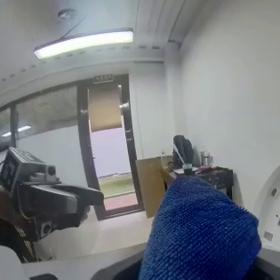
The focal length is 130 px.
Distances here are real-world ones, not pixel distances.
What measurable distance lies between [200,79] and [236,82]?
67.6cm

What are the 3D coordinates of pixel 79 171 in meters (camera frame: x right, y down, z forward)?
(-1.197, 0.551, 2.696)

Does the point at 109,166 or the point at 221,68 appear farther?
the point at 109,166

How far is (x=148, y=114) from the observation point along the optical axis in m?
2.492

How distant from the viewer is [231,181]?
35.55 inches

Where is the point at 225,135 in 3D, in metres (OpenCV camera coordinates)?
(0.716, -0.068, 1.007)

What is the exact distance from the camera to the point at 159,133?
2436mm

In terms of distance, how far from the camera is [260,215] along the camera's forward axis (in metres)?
0.397

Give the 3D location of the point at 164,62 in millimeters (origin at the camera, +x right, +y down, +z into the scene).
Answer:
(349, -1445, 2443)

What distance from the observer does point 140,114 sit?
251.2 centimetres

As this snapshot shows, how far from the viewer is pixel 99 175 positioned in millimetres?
2701

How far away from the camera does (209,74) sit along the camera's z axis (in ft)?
4.158

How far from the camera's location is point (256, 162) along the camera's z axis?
0.636m

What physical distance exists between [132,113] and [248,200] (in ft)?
7.341

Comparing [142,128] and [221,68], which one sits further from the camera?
[142,128]

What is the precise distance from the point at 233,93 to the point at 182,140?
0.939m

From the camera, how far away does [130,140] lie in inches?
102.01

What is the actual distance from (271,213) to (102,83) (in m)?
3.051

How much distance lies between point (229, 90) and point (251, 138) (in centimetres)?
47.1

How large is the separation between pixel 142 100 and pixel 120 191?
5.808 feet
